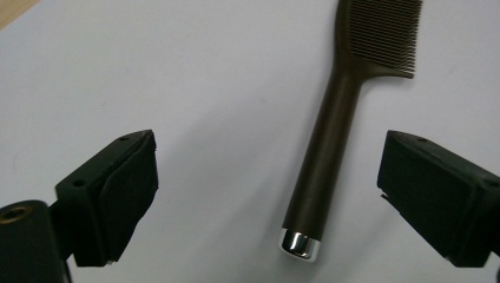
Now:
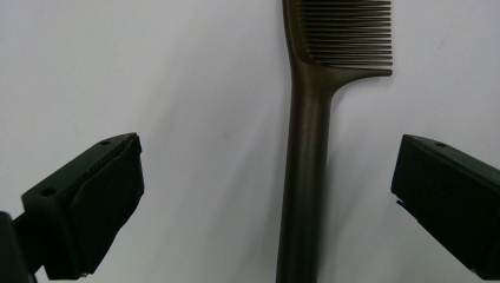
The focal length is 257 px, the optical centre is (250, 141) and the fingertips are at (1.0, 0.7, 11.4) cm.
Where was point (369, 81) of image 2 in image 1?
[393, 81]
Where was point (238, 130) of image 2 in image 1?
[275, 98]
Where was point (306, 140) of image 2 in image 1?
[335, 114]
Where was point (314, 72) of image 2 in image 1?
[351, 60]
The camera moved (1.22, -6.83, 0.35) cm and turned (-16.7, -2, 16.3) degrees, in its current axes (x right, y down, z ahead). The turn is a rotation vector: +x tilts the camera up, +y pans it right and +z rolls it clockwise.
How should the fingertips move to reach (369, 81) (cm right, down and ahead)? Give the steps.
In image 1: (393, 81)
Lens distortion: small
Without the rotation = (393, 81) rotated by (16.7, 2, -16.3) degrees = (389, -56)
Parallax in y = -56 - 81 = -137 px
Pixels from centre = -56 - 141 = -197 px
Depth = (focal length × move down - pixels from centre × move ahead) / parallax = (257 × (-6.83) - (-197) × 0.35) / (-137) = (-1755.31 - (-68.95)) / (-137) = -1686.36 / (-137) = 12.3 cm
Right of the camera = (x - centre x) × depth / focal length = (369 - 250) × 12.3 / 257 = 5.7 cm
Down from the camera = (y - centre y) × depth / focal length = (81 - 141) × 12.3 / 257 = -2.9 cm
Offset = (right, down, depth) - fingertips = (5.7, -2.9, 12.3) - (1.0, 0.7, 11.4) = (4.7, -3.6, 0.9) cm
Is that point where the fingertips would close? no
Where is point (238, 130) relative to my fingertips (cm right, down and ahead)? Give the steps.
In image 1: (275, 98)
Lens distortion: small
Without the rotation = (275, 98) rotated by (16.7, 2, -16.3) degrees = (261, 8)
Parallax in y = 8 - 130 = -122 px
Pixels from centre = 8 - 141 = -133 px
Depth = (focal length × move down - pixels from centre × move ahead) / parallax = (257 × (-6.83) - (-133) × 0.35) / (-122) = (-1755.31 - (-46.55)) / (-122) = -1708.76 / (-122) = 14.0 cm
Right of the camera = (x - centre x) × depth / focal length = (238 - 250) × 14.0 / 257 = -0.7 cm
Down from the camera = (y - centre y) × depth / focal length = (130 - 141) × 14.0 / 257 = -0.6 cm
Offset = (right, down, depth) - fingertips = (-0.7, -0.6, 14.0) - (1.0, 0.7, 11.4) = (-1.7, -1.3, 2.6) cm
Is that point where the fingertips would close? no
